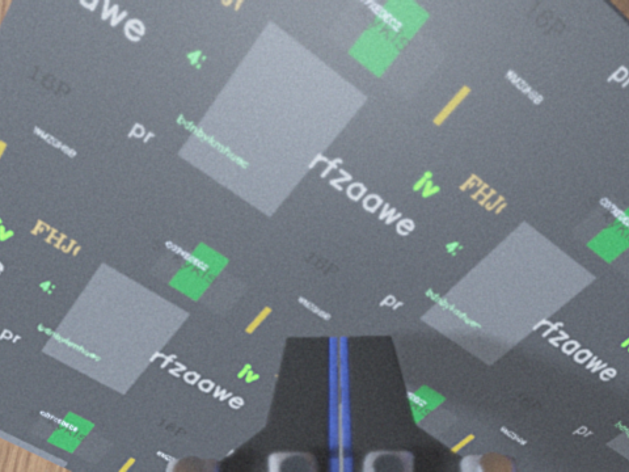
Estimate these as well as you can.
what is distance of the box at (338,210) to the camera
Give it in m. Roughly is fine. Answer: 0.12 m
Distance from camera: which is greater, point (287,75) or point (211,435)? Answer: Point (211,435)
In this photo, does point (49,240) lie less than 0.07 m from the point the shot was taken from? Answer: No
Quick check: how far is point (49,240) from the box at (338,210)? Give it in m. Roughly is fine. Answer: 0.06 m
How far away does point (562,133) sit from the point where this was shot? Give it in m. Roughly is fine. Answer: 0.11 m
what's the real distance point (233,287) to point (211,435)
Give it in m. Roughly is fine. Answer: 0.05 m
